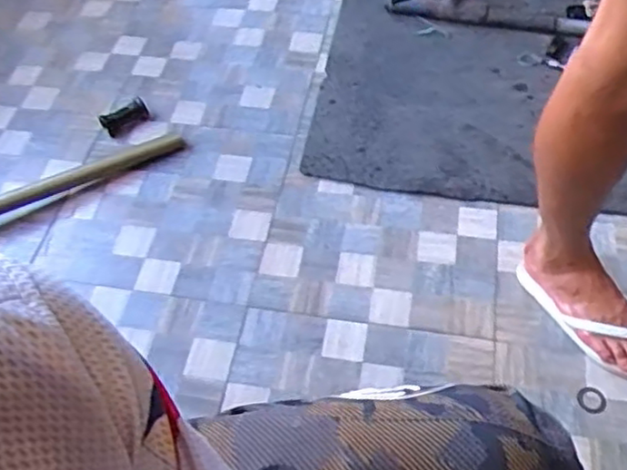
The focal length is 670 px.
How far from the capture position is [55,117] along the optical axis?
134.1 centimetres

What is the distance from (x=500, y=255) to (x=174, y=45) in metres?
0.841

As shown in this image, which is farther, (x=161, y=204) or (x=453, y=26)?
(x=453, y=26)

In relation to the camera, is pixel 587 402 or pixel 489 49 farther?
pixel 489 49

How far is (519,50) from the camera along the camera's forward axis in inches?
56.19

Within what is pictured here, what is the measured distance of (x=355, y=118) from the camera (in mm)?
1327

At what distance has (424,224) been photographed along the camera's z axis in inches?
46.36

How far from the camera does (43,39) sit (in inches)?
58.65

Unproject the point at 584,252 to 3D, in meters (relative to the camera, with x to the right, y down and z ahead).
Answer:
(0.408, 0.027, 1.006)

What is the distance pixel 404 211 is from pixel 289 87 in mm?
396

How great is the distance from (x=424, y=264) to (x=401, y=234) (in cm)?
7.1

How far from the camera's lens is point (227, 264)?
114.3 centimetres

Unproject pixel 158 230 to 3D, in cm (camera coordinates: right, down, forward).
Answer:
(-27.5, -0.7, 118.4)

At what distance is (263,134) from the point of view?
131.2 centimetres

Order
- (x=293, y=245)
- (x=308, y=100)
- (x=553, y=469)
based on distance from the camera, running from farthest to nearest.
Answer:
(x=308, y=100) → (x=293, y=245) → (x=553, y=469)

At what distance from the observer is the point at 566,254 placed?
1022 mm

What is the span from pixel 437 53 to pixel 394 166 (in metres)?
0.350

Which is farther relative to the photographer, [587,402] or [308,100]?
[308,100]

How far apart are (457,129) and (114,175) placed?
667 mm

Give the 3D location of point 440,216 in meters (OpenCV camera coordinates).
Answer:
(0.225, -0.033, 1.186)

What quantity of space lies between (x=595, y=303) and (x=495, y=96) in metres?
0.542

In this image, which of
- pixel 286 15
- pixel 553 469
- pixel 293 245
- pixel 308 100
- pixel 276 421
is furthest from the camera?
pixel 286 15

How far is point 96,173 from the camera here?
1266mm
